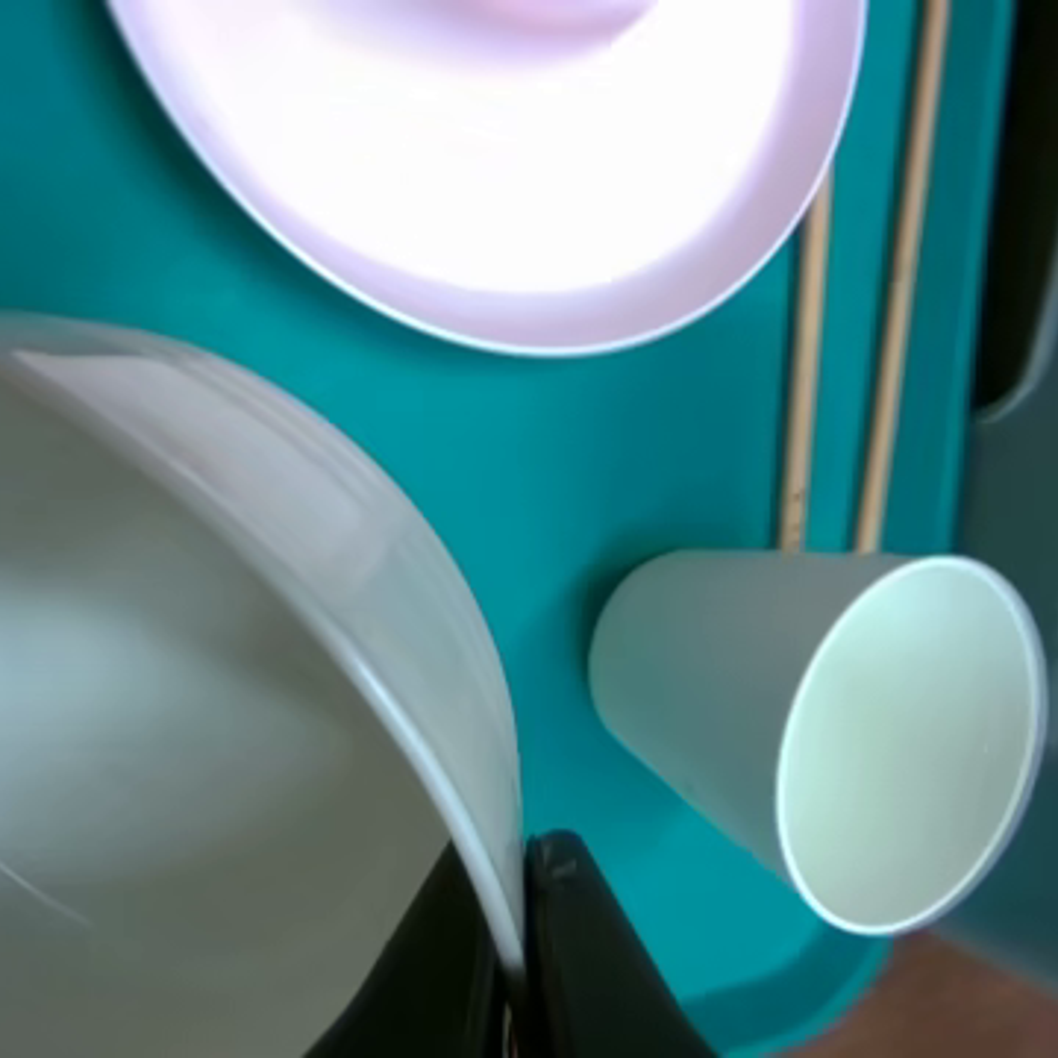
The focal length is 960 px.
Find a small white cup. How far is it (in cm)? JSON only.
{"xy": [794, 636], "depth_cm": 18.4}
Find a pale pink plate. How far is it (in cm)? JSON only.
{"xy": [533, 163], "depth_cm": 22.7}
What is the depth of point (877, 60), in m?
0.273
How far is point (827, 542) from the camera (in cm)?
29.0
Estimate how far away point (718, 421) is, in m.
0.266
